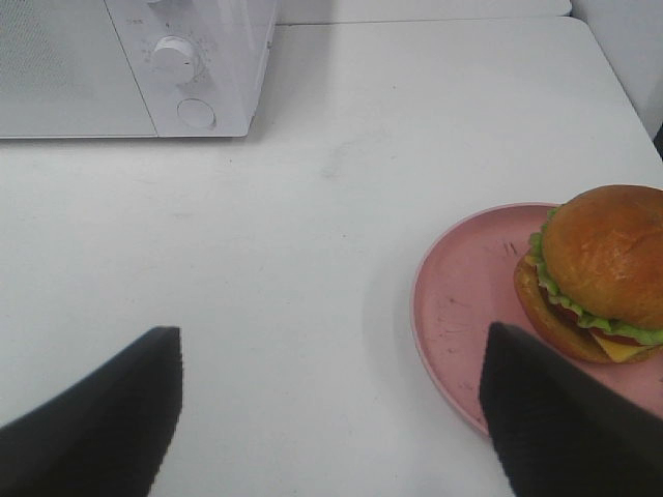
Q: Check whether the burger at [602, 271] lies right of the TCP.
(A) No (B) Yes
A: B
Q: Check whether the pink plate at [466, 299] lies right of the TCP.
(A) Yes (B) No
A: A
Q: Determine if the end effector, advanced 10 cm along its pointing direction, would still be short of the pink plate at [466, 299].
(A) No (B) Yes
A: B
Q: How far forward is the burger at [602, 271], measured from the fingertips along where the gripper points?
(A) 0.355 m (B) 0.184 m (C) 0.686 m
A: B
